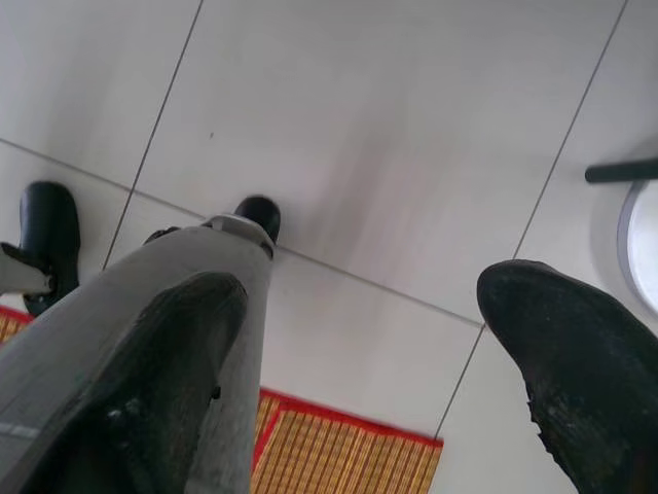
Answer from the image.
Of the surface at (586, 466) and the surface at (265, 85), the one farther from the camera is the surface at (265, 85).
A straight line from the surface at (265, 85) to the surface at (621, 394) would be 0.585 m long.
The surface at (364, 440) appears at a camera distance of 0.657 m.
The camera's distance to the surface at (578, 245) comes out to 0.641 m.
